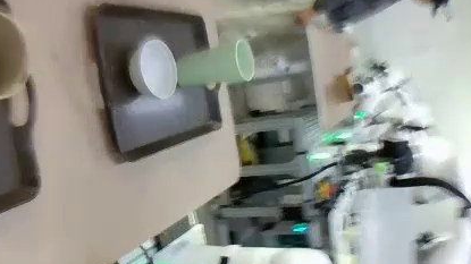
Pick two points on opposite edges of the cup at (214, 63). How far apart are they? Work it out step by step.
Actual size ≈ 7.1 cm
Edges: (213, 48), (217, 82)
Apparent size = √((217 - 213)² + (82 - 48)²) = 34 px
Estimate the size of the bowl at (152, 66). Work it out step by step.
Actual size ≈ 11.2 cm
Edges: (153, 36), (153, 95)
Apparent size = 95 - 36 = 59 px
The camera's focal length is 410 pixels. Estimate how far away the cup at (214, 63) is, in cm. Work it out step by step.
Depth = focal length × actual size / apparent size = 410 × 7.1 / 34 = 85.6 cm
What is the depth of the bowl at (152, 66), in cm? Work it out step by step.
Depth = focal length × actual size / apparent size = 410 × 11.2 / 59 = 77.8 cm
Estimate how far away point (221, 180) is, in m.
1.050
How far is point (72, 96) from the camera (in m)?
0.626
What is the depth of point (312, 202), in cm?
239.2
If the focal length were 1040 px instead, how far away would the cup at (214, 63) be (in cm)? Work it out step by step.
Depth = focal length × actual size / apparent size = 1040 × 7.1 / 34 = 217.2 cm
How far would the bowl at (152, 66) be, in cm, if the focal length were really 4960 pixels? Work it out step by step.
Depth = focal length × actual size / apparent size = 4960 × 11.2 / 59 = 941.6 cm
